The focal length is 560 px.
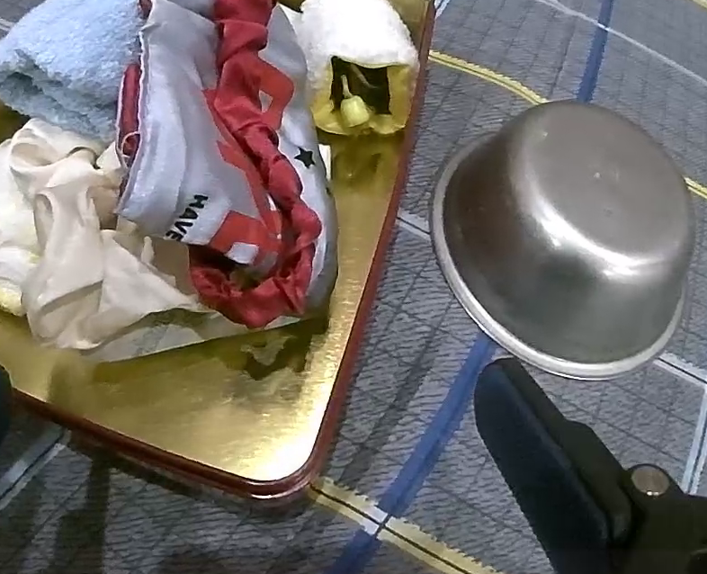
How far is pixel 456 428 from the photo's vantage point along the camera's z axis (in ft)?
0.614

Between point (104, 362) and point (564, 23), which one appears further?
point (564, 23)

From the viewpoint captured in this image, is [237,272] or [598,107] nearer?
[237,272]

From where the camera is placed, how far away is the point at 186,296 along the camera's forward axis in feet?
0.507

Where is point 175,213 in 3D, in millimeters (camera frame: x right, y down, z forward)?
(-43, -18, 130)

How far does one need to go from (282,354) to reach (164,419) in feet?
0.153

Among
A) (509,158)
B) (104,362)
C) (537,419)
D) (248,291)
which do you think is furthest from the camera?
(509,158)

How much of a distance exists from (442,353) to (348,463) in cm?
5.3

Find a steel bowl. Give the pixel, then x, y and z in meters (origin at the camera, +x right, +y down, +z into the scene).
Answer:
(572,232), at (0.078, -0.017, 0.185)

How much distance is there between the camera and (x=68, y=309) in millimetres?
142

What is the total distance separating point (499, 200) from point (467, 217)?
0.020m

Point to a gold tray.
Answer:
(302, 430)

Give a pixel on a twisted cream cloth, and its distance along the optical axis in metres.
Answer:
(68, 259), 0.141 metres

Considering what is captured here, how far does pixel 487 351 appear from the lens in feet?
0.668

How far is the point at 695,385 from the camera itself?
0.203 metres

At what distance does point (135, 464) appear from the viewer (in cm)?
16.6

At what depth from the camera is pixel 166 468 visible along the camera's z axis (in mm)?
131

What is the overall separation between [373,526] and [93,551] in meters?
0.089

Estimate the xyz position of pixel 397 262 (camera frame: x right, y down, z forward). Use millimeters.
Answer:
(17, -9, 219)

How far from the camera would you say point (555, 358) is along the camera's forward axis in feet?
0.671

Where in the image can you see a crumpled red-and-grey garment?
(239, 142)
